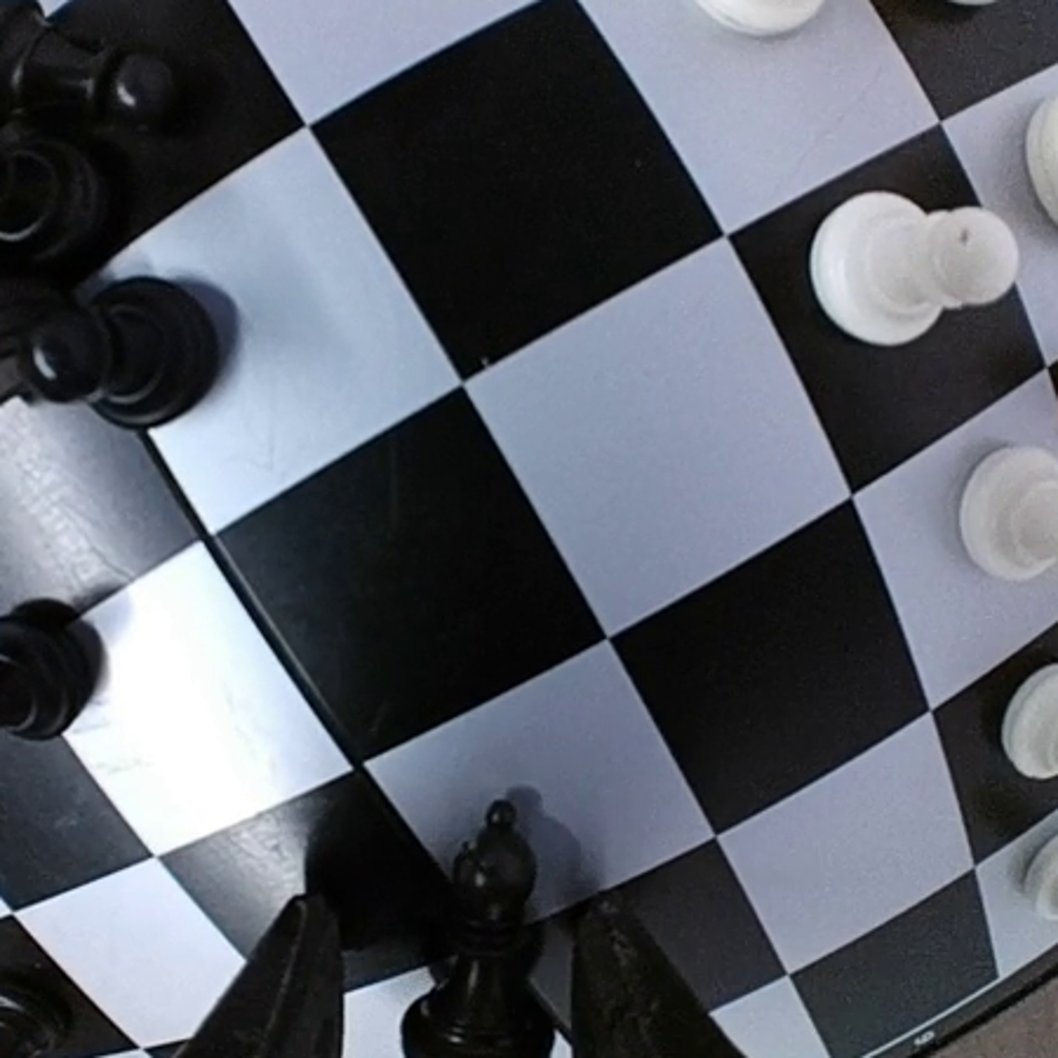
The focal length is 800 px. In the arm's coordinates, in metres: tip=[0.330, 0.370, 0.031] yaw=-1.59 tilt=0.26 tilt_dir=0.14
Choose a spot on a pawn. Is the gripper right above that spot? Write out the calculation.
Pawn: pixel (36, 661)
Where the gripper would land: (455, 929)
Offset right in the picture ≈ -0.047 m
Offset up in the picture ≈ 0.038 m
Picture right, in the arm's axes = (cos(yaw), sin(yaw)) = (cos(-1.59), sin(-1.59)) = (-0.019, -1.000)
Picture up, in the arm's axes = (-sin(yaw), cos(yaw)) = (1.000, -0.019)
Move = offset right · picture right + offset up · picture up = -0.047 · (-0.019, -1.000) + 0.038 · (1.000, -0.019) = (0.039, 0.046) m
New position = tip + move = (0.330, 0.370) + (0.039, 0.046) = (0.369, 0.416) m
Length of the move = √(0.039² + 0.046²) = 0.060 m
Lined up (within 0.02 m)? 0.060 ≥ 0.02, so no
